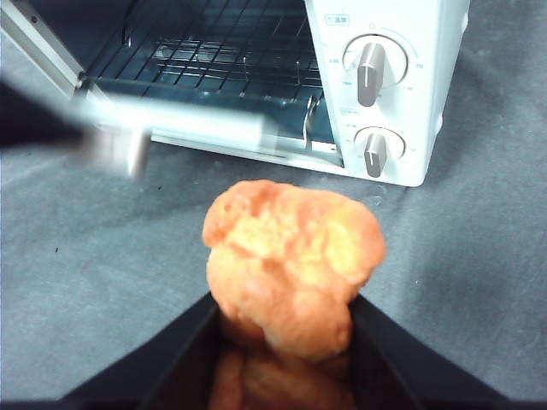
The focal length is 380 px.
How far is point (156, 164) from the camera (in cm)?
44.2
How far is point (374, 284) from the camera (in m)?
0.310
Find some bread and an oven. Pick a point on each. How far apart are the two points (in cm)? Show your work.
Bread: pixel (291, 248), depth ~ 9.3 cm
Oven: pixel (410, 84), depth ~ 22.4 cm
Gap in the image plane ~ 10.8 cm
Depth gap = 22.4 - 9.3 = 13.1 cm
Straight-line distance = sqrt(gap in the image plane**2 + depth gap**2) = sqrt(10.8**2 + 13.1**2) = 17.0 cm
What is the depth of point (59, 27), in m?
0.365
